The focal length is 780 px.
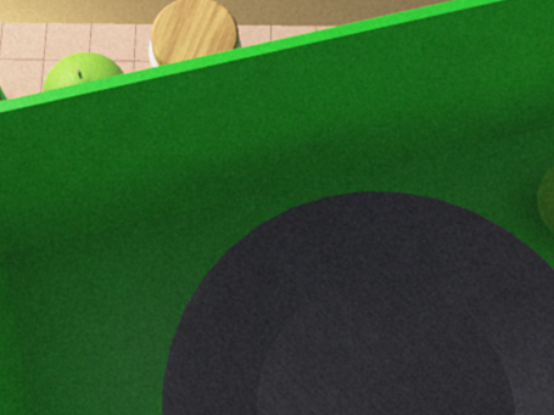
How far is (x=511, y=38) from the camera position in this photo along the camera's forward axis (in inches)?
18.49

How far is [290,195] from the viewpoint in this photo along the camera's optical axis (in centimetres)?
61.0

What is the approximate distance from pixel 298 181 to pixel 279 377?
0.184m

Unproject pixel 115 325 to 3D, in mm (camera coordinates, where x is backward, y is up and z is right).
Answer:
(-566, -87, -119)

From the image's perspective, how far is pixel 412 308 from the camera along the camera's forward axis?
1.613 ft

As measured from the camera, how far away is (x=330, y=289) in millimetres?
490

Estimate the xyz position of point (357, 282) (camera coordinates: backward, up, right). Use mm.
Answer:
(-493, -47, 50)

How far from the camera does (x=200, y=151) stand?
49.8 cm

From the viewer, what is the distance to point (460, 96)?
53.3 centimetres

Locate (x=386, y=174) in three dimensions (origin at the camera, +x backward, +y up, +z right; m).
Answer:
(-0.622, 0.025, 0.084)

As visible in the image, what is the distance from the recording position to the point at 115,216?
0.567 meters

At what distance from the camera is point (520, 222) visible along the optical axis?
618mm

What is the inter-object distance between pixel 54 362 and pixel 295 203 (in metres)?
0.217

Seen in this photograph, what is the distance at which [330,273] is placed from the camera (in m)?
0.490
